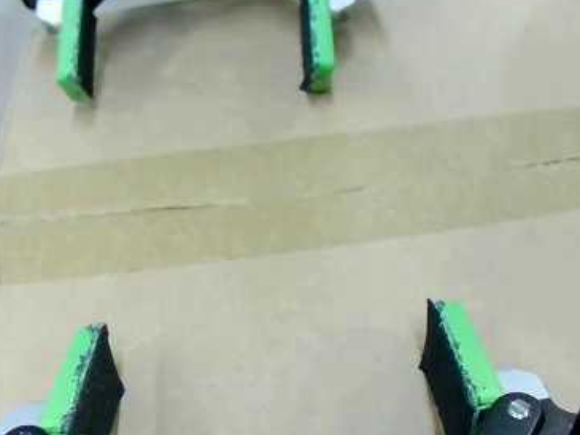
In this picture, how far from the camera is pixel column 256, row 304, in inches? 6.7 in
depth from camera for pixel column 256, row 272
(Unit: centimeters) 17.6 cm
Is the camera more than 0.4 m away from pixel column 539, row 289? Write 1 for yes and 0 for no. 0
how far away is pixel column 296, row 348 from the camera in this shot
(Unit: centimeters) 16.0 cm
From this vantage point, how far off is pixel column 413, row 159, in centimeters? 19.9 cm
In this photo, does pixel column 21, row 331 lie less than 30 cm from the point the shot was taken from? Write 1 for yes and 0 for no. 1
